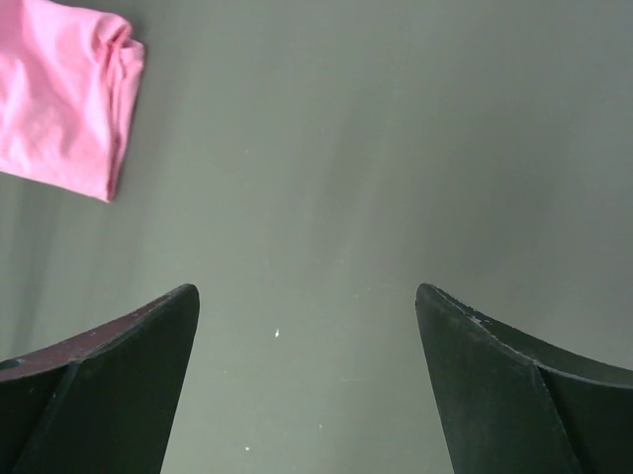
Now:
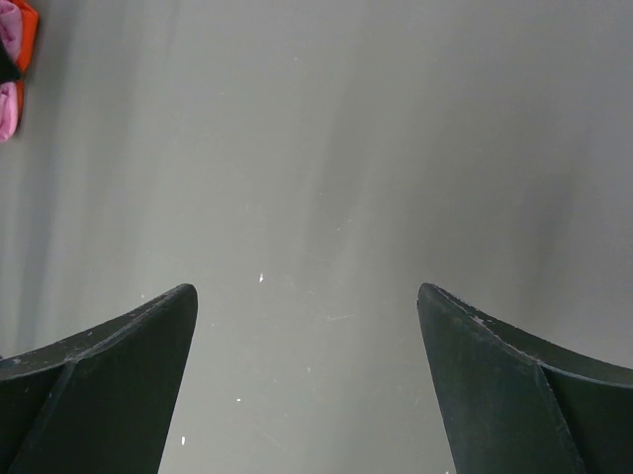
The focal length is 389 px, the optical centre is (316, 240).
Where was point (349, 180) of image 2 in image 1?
[370, 251]
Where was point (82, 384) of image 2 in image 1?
on the gripper
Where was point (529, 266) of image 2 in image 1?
hidden
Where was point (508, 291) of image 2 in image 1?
hidden
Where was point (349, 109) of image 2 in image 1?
[373, 185]
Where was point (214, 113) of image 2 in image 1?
[237, 168]
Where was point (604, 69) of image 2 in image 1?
[612, 184]
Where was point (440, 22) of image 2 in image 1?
[464, 117]
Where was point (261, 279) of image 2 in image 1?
[277, 335]
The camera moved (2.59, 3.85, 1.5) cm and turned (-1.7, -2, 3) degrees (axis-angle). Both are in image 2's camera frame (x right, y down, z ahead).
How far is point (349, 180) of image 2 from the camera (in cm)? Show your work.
In image 1: (370, 251)
Lens distortion: small
Corrected for the turn = (370, 251) rotated by (1.7, 2, -3) degrees = (384, 236)
Parallax in y = 236 − 180 = 56 px
Pixels from centre = 236 − 240 = -4 px
Depth = (focal length × move down − pixels from centre × move ahead) ÷ parallax = (389 × 3.85 − (-4) × 1.5) ÷ 56 = (1497.65 − (-6)) ÷ 56 = 1503.65 ÷ 56 = 26.9 cm
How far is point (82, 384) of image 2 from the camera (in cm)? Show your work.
In image 1: it moves with the camera, so can't triangulate
Depth ≈ 7.5 cm
